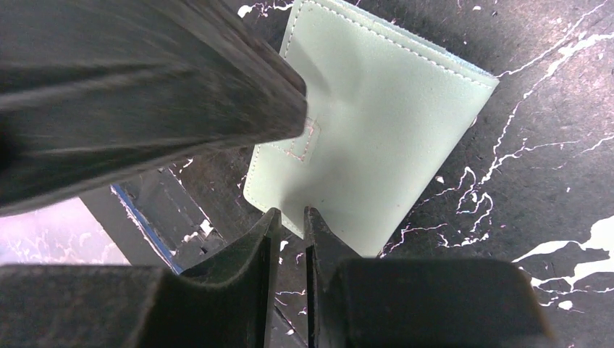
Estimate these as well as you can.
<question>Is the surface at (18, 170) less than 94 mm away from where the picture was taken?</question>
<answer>Yes</answer>
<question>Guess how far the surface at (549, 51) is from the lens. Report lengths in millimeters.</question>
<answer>About 105 mm from the camera.</answer>
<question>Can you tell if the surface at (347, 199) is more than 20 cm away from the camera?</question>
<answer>No</answer>
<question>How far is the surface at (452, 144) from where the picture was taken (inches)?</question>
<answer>The surface at (452, 144) sits about 4.4 in away.</answer>
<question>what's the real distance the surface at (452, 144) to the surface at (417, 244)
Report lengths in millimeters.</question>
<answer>That's roughly 59 mm.</answer>
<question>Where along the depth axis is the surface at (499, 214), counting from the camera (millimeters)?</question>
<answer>Around 129 mm.</answer>
